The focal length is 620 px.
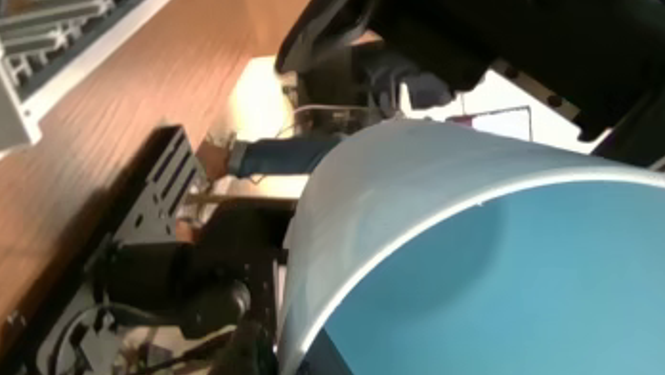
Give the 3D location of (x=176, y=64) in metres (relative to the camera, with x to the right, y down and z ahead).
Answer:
(-0.173, -0.136, 0.665)

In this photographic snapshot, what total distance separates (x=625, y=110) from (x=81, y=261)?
379mm

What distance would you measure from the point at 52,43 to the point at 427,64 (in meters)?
0.200

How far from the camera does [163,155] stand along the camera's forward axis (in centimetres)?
58.2

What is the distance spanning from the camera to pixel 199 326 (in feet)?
1.321

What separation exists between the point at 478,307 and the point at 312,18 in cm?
9.8

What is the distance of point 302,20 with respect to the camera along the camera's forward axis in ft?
0.623

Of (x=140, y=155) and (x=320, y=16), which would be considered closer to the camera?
(x=320, y=16)

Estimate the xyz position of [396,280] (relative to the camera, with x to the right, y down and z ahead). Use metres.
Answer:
(0.015, 0.022, 0.157)

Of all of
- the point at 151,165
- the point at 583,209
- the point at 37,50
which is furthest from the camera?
the point at 151,165

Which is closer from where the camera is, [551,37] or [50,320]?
[551,37]

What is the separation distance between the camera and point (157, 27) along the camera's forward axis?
62.5 cm

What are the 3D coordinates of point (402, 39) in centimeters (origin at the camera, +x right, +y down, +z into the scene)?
(2.7, -5.9, 24.6)

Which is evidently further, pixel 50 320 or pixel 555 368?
pixel 50 320

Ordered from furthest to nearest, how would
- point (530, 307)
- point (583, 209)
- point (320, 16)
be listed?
point (320, 16) → point (530, 307) → point (583, 209)

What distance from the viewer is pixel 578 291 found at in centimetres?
12.8

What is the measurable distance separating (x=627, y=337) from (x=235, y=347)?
0.244 ft

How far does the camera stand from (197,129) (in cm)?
70.6

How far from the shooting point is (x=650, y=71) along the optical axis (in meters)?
0.211

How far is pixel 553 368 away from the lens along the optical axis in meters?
0.129

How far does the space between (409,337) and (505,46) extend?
128 millimetres

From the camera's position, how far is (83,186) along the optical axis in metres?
0.481

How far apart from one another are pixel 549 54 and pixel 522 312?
11.9 cm
